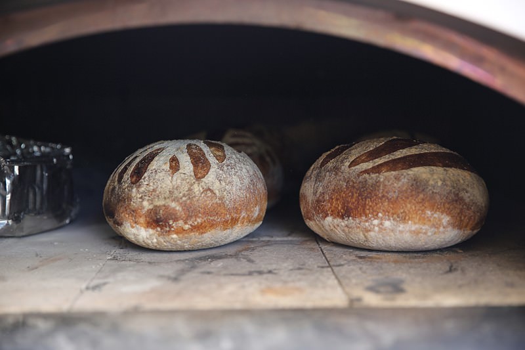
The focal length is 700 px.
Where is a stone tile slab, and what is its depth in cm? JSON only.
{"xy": [214, 278], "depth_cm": 79.0}
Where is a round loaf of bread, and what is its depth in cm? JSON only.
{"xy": [393, 196], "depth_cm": 84.9}
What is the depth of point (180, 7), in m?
0.709
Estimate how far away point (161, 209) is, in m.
0.867
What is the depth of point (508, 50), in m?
0.690
